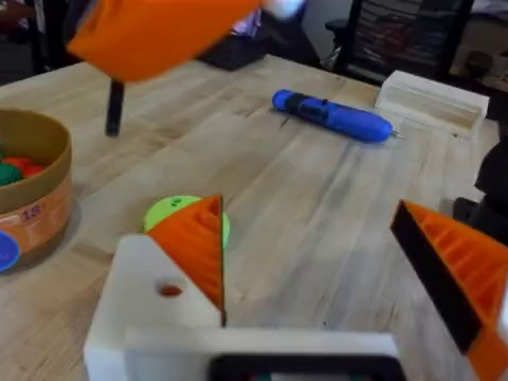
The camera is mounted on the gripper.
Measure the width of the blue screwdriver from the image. Just about 4.6 cm.
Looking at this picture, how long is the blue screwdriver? Around 21.3 cm long.
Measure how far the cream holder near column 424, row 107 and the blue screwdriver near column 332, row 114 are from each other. Best guess: 23.9 cm.
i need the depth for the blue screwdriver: Approximately 65.8 cm.
